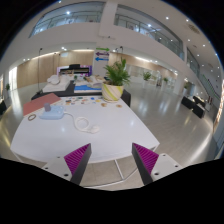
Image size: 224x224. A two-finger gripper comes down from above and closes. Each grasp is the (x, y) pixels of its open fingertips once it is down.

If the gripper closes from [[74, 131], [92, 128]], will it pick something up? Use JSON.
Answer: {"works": false, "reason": "slips"}

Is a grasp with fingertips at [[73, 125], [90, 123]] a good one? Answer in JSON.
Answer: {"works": true}

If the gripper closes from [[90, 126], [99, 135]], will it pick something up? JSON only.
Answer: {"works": true}

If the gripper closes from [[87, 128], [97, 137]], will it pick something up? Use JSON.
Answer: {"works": false, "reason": "slips"}

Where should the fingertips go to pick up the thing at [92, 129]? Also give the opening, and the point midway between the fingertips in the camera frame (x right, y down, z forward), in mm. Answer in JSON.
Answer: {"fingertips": [[90, 126], [101, 134]], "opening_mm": 81, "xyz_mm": [-79, 89, 404]}

